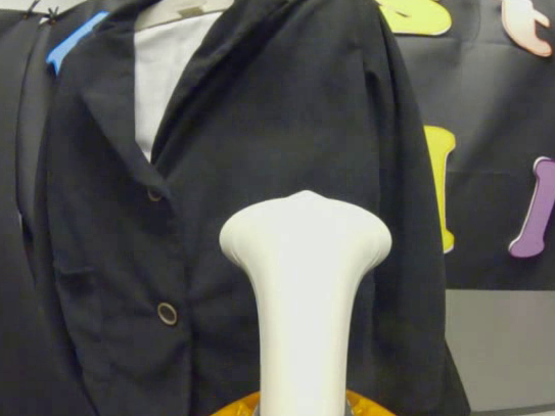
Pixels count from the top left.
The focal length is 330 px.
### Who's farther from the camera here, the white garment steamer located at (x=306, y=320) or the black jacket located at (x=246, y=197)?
the black jacket

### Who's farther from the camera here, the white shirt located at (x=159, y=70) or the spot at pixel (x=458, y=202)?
the spot at pixel (x=458, y=202)

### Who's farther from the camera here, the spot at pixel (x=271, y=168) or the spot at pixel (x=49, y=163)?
the spot at pixel (x=49, y=163)

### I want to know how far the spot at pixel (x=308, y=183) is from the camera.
about 26.7 cm

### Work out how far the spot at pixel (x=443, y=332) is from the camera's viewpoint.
about 27.1 cm

